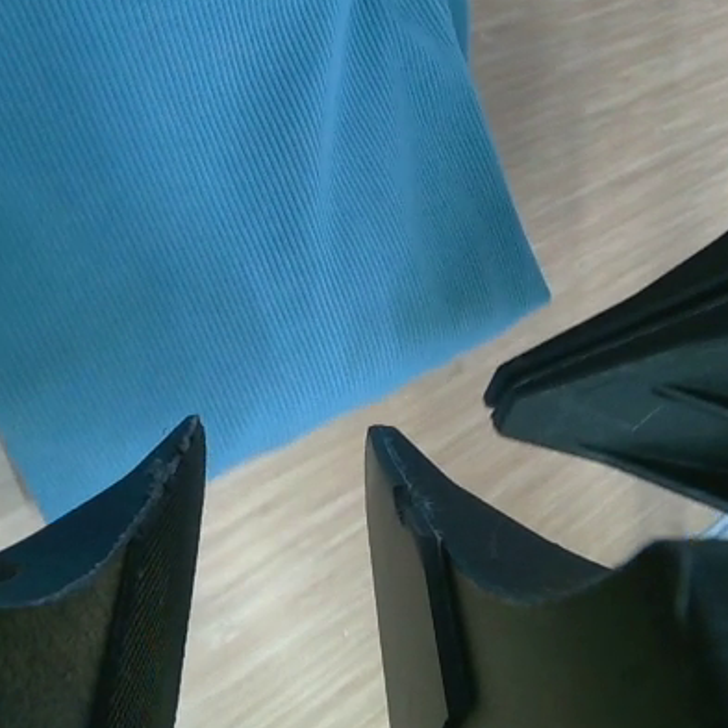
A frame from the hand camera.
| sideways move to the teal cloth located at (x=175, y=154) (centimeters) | 2.6 to the left |
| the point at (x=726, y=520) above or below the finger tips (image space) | below |
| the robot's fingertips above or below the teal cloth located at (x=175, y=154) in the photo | below |
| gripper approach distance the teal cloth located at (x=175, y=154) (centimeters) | 6.0 |
